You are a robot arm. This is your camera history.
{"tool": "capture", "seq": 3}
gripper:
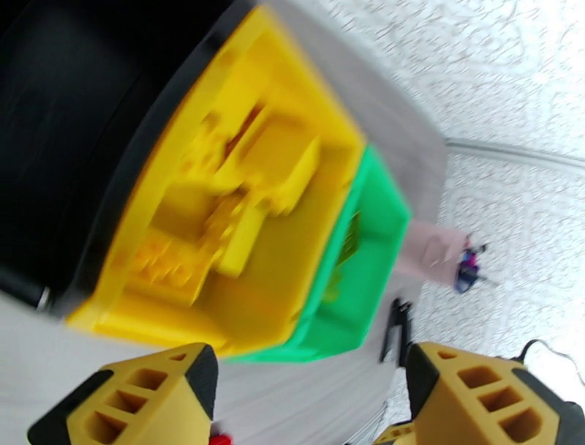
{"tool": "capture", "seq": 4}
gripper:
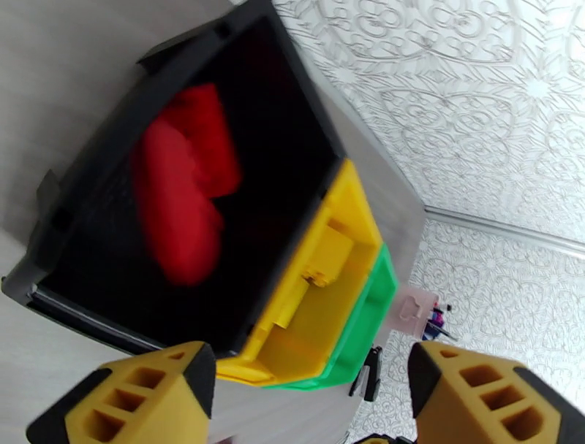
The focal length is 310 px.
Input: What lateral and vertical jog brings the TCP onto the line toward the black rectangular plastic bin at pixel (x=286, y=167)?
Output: 1.2 cm left and 1.9 cm up
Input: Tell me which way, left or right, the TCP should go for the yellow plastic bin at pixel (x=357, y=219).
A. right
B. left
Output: A
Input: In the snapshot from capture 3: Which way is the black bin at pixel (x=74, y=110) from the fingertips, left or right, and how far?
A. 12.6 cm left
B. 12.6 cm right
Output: A
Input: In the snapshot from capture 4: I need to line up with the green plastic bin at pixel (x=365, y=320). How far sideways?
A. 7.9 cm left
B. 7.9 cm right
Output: B
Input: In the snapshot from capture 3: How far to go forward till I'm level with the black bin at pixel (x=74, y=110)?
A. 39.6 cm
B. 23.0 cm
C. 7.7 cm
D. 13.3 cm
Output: C
